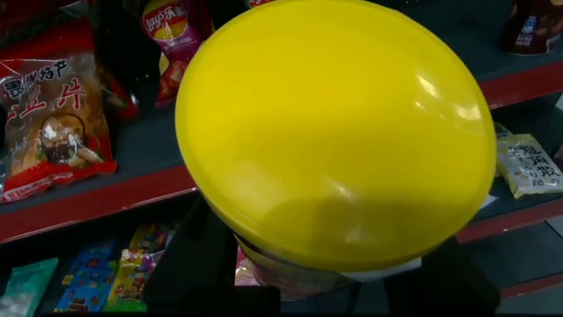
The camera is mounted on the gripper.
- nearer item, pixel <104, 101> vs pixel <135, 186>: Pixel <135, 186>.
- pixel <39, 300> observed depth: 88.3 cm.
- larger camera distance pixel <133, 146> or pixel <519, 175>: Pixel <519, 175>.
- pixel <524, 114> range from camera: 84.8 cm.
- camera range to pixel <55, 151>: 41.1 cm.
